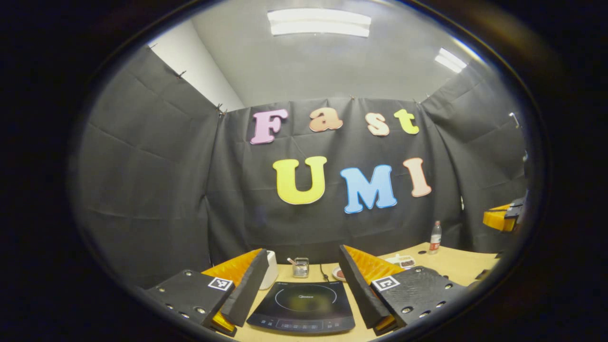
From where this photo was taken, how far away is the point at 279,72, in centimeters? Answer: 185.4 cm.
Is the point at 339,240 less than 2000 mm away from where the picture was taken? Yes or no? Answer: Yes.
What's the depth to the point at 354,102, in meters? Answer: 1.187 m.
